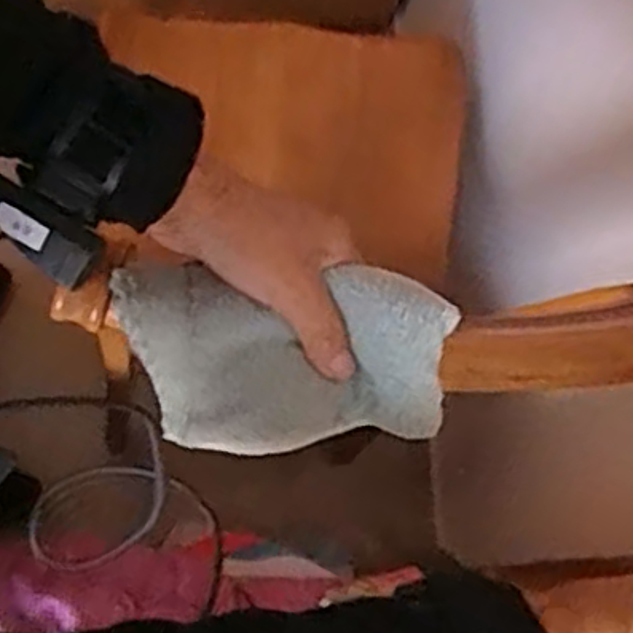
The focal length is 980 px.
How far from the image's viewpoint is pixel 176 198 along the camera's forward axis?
0.428 meters

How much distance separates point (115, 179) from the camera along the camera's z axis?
1.379 ft

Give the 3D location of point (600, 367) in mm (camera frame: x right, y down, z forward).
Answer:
(146, 27, 525)

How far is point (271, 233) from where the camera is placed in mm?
443

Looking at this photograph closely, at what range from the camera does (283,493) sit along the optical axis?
1293 mm

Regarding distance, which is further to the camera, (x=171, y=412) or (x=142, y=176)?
(x=171, y=412)

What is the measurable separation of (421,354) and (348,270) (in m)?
0.052

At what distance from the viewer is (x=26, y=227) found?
431 millimetres

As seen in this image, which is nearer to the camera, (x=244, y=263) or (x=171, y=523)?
(x=244, y=263)

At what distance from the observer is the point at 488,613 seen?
420 mm

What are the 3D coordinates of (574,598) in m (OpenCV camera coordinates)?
(0.115, 0.127, 0.450)

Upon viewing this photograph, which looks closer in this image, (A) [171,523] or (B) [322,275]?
(B) [322,275]

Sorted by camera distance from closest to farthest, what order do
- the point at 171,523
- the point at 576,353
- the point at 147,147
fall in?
the point at 147,147 → the point at 576,353 → the point at 171,523

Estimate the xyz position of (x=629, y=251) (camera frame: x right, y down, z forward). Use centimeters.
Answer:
(27.1, -5.7, 89.6)

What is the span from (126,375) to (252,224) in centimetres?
54.6

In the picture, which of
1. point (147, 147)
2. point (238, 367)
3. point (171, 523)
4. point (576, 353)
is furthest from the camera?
point (171, 523)

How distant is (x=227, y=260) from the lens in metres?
0.441

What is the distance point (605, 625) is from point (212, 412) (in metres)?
0.198

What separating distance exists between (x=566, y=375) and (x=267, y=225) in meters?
0.190

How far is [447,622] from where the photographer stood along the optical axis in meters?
0.413

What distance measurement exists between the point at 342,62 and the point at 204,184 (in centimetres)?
67.7

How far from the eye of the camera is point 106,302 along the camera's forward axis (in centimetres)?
48.0

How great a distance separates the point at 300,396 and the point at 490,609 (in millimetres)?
127
